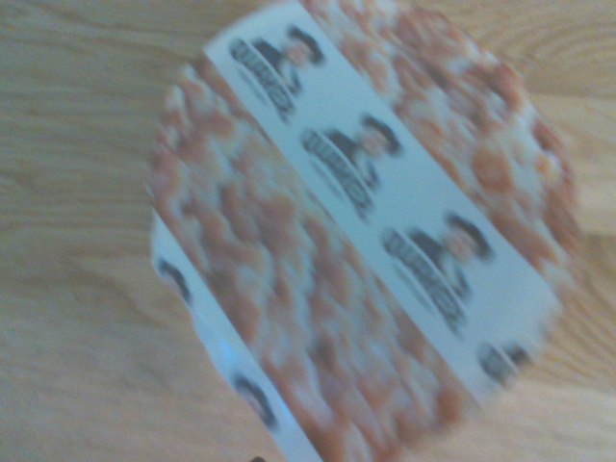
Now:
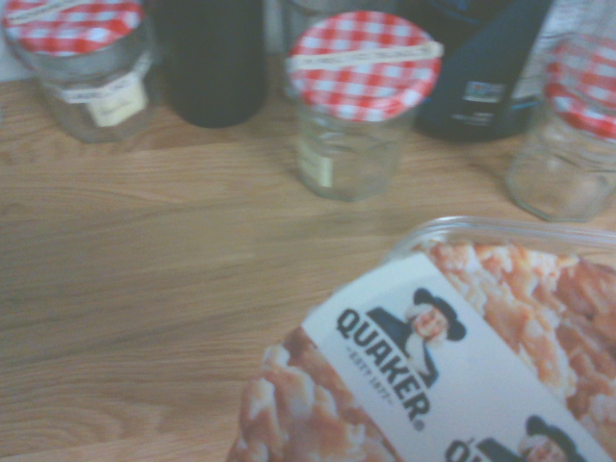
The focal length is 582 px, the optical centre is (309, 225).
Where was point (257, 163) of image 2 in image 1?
out of view
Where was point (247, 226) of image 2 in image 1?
out of view
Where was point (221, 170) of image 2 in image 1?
out of view
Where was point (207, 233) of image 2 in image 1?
out of view
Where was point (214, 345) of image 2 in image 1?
out of view
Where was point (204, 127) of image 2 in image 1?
out of view
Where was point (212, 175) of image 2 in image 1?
out of view
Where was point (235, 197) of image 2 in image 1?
out of view
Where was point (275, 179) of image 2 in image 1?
out of view
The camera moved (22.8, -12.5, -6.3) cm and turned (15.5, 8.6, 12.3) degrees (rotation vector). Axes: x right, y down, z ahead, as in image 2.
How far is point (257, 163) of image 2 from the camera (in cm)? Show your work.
Match in image 1: out of view, so can't triangulate
Depth by eye ≈ 48.0 cm
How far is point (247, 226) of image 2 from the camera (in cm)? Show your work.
Match in image 1: out of view, so can't triangulate
Depth by eye ≈ 44.4 cm
